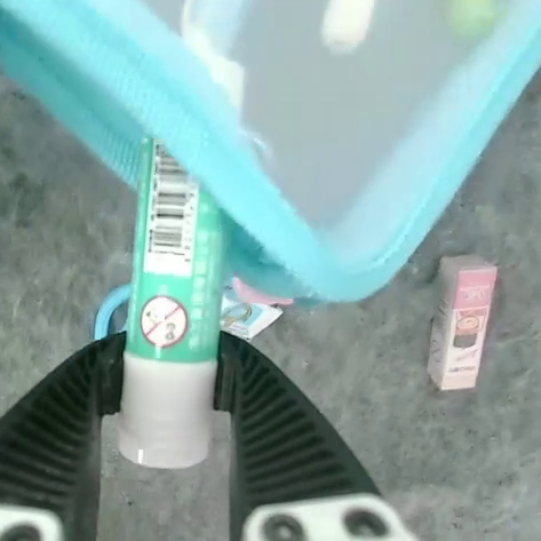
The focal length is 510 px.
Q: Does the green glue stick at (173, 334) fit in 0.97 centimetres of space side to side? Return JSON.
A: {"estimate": false}
